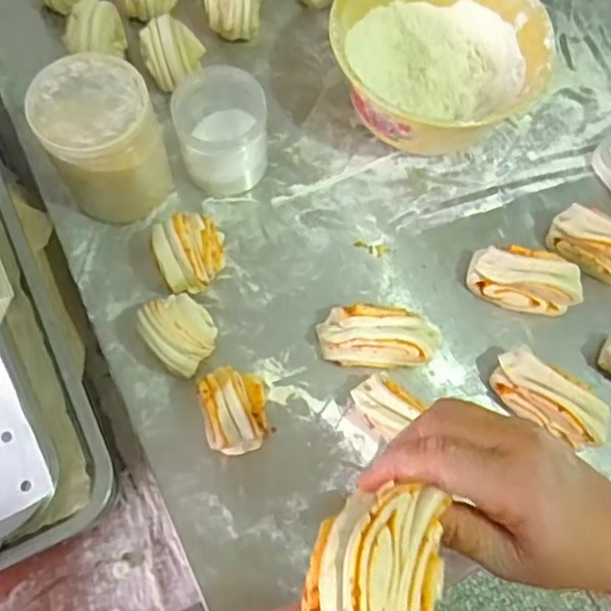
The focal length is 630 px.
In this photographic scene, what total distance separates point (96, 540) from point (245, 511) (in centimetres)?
19.2

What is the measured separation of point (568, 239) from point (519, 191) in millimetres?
75

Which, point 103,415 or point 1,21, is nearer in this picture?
point 103,415

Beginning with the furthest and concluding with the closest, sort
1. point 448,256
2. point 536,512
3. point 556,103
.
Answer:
point 556,103 → point 448,256 → point 536,512

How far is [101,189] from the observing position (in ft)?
1.776

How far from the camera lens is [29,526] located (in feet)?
1.373

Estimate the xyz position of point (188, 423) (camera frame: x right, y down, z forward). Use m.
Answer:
(-0.100, 0.100, 0.539)

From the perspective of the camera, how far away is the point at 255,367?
55.7 centimetres

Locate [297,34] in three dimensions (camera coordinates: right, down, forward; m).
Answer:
(-0.009, -0.304, 0.712)

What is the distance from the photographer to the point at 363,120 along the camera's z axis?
0.643 metres

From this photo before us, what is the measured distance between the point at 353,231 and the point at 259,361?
0.158 m

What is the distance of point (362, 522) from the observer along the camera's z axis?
0.270 m

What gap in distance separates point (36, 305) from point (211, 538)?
22.6 centimetres

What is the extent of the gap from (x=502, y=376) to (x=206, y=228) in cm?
28.8

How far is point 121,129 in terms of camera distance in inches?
20.08

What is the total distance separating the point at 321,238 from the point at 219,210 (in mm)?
103

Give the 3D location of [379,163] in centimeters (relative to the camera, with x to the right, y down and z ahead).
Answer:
(7.4, -14.3, 63.8)

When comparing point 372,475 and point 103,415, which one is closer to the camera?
point 372,475

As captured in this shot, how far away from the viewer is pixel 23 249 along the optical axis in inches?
19.43

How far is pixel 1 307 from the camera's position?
1.422 ft

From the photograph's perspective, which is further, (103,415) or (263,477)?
(103,415)

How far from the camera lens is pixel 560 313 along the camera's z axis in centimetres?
57.4

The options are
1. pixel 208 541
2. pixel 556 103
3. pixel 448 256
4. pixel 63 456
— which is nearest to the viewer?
pixel 63 456
